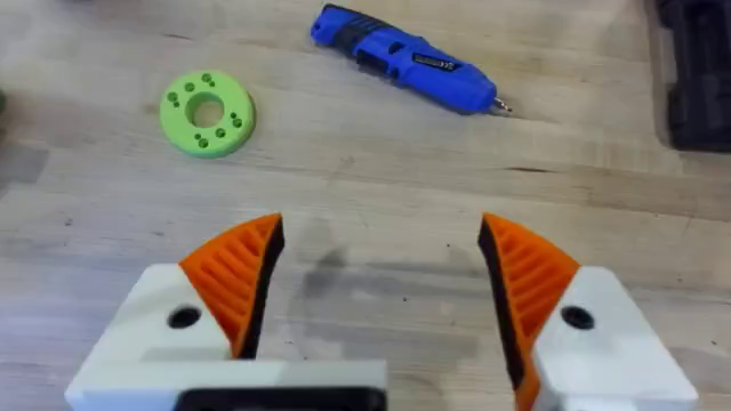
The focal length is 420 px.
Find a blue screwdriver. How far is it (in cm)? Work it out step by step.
Pixel: (402, 59)
Endpoints: (315, 18), (509, 108)
Apparent span = √((509 − 315)² + (108 − 18)²) = 214 px
Actual span ≈ 23.7 cm
Depth = focal length × actual span / apparent span = 420 × 23.7 / 214 = 46.5 cm
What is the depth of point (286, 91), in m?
0.458
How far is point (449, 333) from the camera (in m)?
0.430
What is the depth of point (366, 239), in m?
0.438
